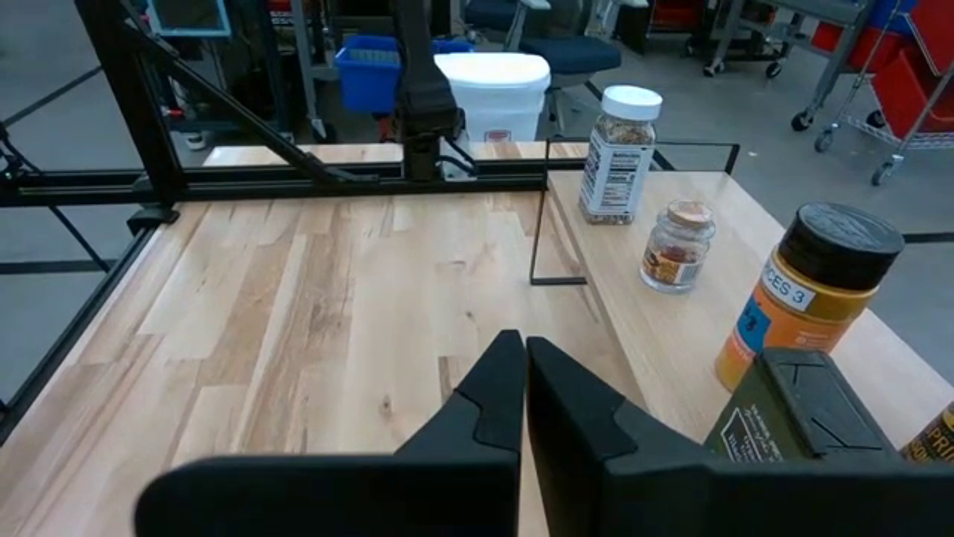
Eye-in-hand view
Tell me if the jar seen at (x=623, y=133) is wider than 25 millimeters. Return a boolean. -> True
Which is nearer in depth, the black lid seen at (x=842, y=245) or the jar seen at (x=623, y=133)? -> The black lid
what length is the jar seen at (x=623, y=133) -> 111 millimeters
